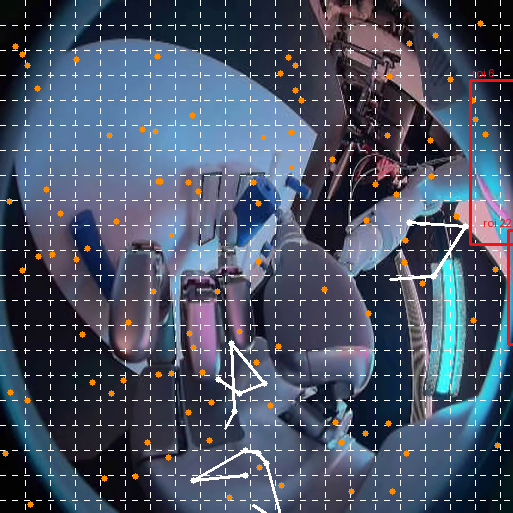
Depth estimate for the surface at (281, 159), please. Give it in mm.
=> 192 millimeters
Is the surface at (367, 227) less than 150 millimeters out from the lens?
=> No
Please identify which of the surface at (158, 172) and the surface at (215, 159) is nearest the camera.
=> The surface at (158, 172)
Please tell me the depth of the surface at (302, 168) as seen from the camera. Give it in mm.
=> 275 millimeters
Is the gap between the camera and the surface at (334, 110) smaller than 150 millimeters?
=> No
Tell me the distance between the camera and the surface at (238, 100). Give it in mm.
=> 92 millimeters
